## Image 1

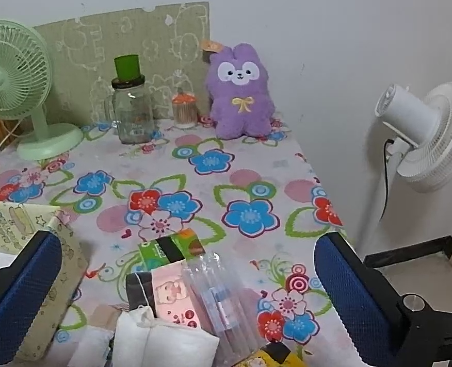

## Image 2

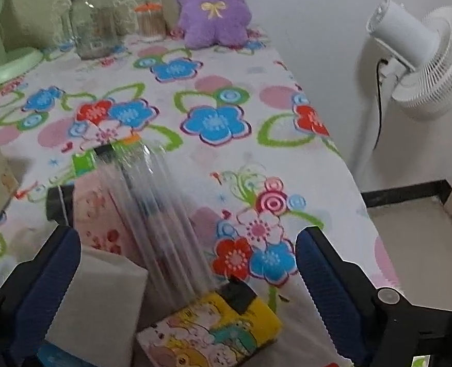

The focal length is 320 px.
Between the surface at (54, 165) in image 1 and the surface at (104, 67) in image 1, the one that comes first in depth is the surface at (54, 165) in image 1.
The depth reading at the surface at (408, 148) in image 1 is 706 mm.
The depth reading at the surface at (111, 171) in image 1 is 570 mm.
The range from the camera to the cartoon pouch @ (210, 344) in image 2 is 163 mm.
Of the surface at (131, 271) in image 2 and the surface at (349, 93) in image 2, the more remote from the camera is the surface at (349, 93) in image 2.
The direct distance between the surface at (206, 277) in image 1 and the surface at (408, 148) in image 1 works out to 662 mm.
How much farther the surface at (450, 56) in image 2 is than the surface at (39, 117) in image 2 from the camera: 84 mm.
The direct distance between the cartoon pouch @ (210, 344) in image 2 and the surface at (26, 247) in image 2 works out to 166 mm.
